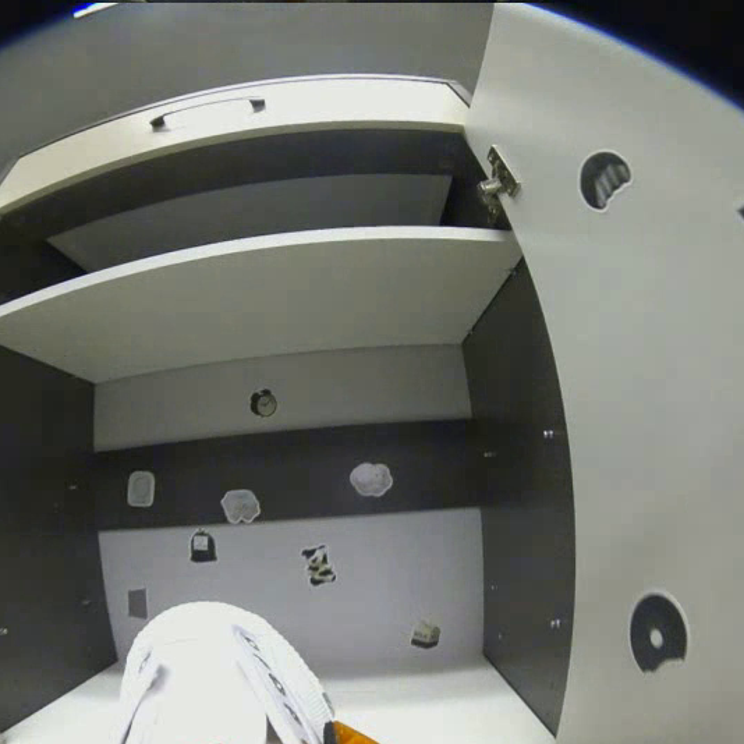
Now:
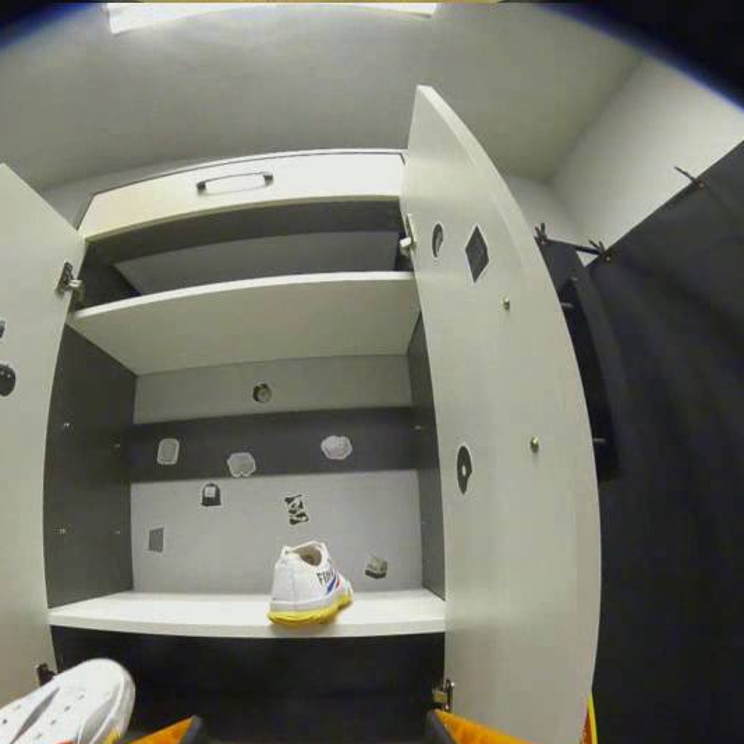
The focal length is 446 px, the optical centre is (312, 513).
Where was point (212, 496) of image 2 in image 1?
[204, 549]
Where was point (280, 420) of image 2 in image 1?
[292, 441]
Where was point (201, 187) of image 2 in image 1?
[159, 123]
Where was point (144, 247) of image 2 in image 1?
[82, 211]
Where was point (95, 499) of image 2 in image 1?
[50, 562]
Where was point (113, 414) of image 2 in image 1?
[62, 442]
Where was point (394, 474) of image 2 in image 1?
[451, 514]
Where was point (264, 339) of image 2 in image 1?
[261, 327]
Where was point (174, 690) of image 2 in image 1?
out of view
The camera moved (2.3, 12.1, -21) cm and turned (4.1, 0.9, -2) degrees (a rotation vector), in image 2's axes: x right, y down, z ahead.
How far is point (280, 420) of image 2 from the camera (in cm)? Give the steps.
Same point in image 1: (292, 441)
Lens distortion: too large to triangulate
Depth by eye ~ 76.3 cm
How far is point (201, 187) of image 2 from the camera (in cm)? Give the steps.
Same point in image 1: (159, 123)
Lens distortion: too large to triangulate
Depth by eye ~ 51.0 cm
